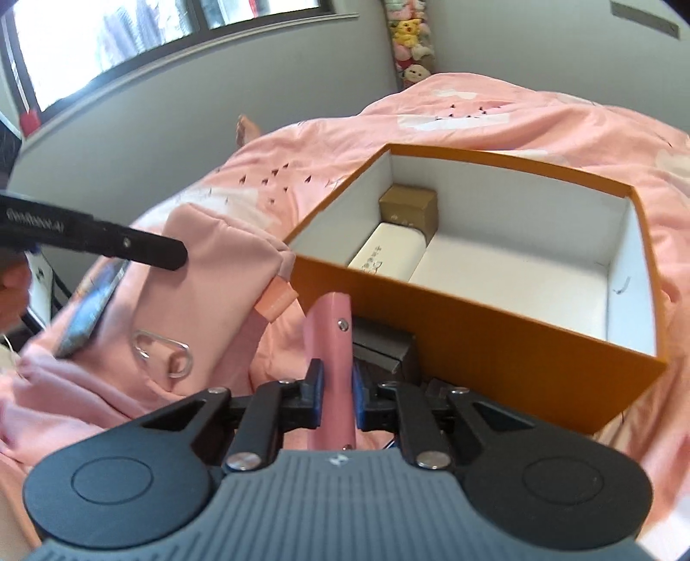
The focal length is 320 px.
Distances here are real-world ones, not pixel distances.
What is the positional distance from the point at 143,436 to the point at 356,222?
1.026 ft

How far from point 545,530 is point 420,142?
1.812 ft

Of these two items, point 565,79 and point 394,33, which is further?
point 394,33

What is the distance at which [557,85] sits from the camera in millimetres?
1268

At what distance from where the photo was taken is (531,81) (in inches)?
54.19

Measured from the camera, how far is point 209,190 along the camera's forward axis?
17.47 inches

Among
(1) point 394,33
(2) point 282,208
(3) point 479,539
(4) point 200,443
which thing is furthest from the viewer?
(1) point 394,33

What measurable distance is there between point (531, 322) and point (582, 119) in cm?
50.7

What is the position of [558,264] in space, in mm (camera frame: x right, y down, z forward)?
(258, -34, 321)

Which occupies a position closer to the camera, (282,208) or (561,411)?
(561,411)

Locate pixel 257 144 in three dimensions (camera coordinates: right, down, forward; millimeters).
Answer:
(-162, -293, 579)

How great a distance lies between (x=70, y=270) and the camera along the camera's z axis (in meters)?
0.98

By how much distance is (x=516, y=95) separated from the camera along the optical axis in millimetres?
720

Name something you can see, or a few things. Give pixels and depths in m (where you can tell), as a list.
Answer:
- white case (388, 255): 0.353 m
- pouch (215, 268)
- pink wallet (329, 337): 0.137 m
- black box (383, 345): 0.229 m
- small brown carton (410, 207): 0.362 m

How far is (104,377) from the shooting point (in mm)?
213

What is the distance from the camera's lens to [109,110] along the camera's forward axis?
2.860 feet

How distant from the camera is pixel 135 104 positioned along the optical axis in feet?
3.08

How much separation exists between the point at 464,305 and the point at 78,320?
1.134ft
